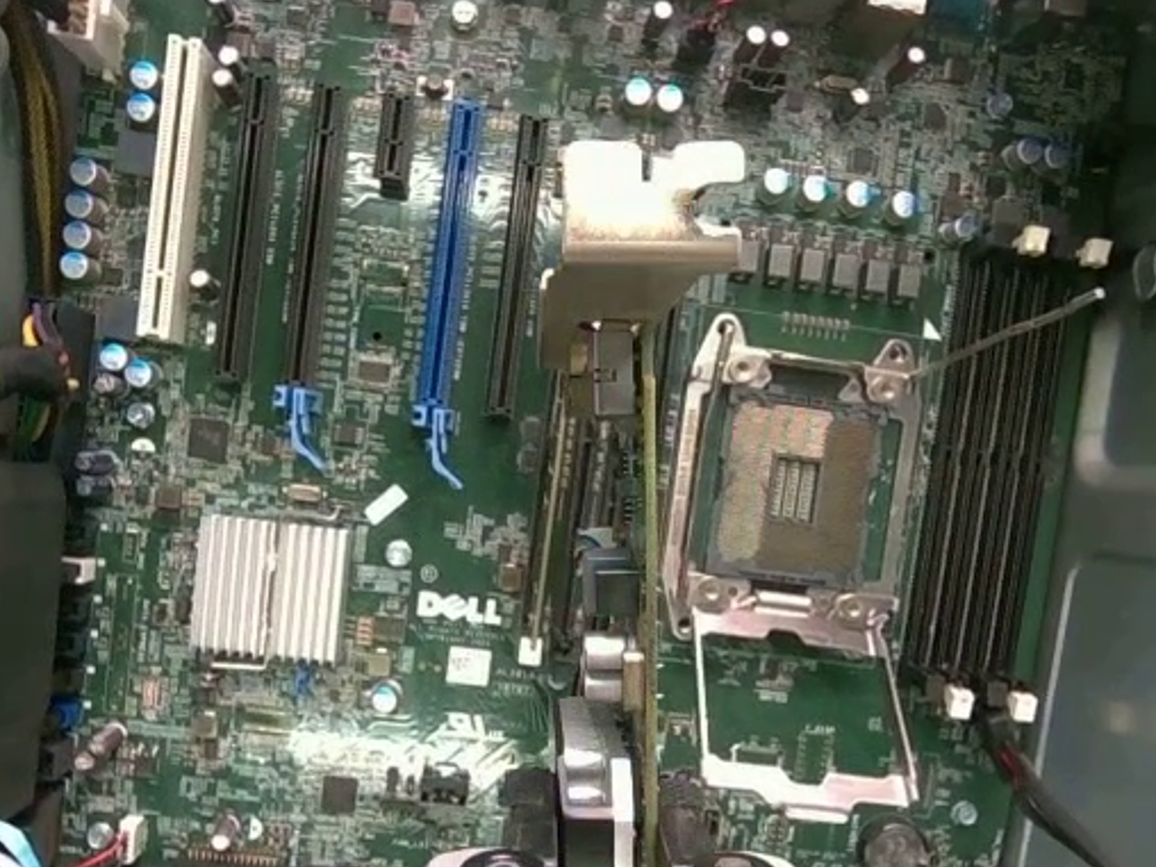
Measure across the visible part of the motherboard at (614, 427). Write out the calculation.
Actual size ~ 30.9 cm
Edges: (90, 413), (1068, 440)
Size in pixels = sqrt((1068 - 90)**2 + (440 - 413)**2) = 978 px
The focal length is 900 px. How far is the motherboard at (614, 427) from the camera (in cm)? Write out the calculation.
Depth = focal length * actual size / size in pixels = 900 * 30.9 / 978 = 28.4 cm
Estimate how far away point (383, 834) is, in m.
0.285
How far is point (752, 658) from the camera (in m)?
0.289
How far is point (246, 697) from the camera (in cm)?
27.8
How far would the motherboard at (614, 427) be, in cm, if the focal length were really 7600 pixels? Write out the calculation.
Depth = focal length * actual size / size in pixels = 7600 * 30.9 / 978 = 240.1 cm
